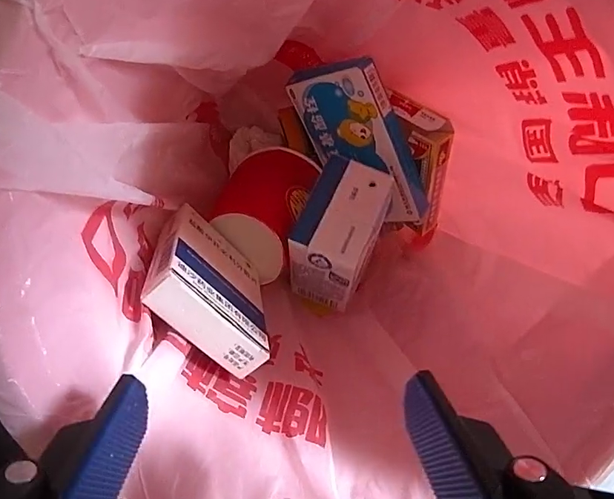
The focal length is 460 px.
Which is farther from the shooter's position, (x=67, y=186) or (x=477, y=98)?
(x=477, y=98)

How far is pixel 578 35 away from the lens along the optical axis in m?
0.145

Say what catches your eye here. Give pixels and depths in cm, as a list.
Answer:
- blue cartoon box (349, 124): 26.9 cm
- pink bag (540, 101): 19.3 cm
- red paper cup (257, 213): 25.4 cm
- white milk carton (339, 233): 24.8 cm
- orange box (431, 162): 27.0 cm

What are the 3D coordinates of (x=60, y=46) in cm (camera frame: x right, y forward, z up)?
(-6.2, 9.6, 5.3)

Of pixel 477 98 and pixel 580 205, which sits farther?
pixel 477 98

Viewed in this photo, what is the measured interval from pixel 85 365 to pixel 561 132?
0.220m

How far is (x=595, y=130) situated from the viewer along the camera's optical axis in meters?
0.168

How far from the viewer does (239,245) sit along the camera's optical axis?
251mm

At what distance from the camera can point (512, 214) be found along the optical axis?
9.32 inches

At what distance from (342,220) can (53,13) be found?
0.612 feet

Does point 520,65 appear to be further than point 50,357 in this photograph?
Yes

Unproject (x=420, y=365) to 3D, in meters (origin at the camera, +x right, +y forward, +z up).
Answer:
(0.063, 0.240, -0.063)

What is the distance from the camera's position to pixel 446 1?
17.8 cm

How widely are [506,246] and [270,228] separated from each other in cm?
13.6

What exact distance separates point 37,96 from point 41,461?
0.088 metres

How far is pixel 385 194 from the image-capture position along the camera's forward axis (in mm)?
256

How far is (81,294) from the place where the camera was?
14.0cm

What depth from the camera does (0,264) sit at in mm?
98
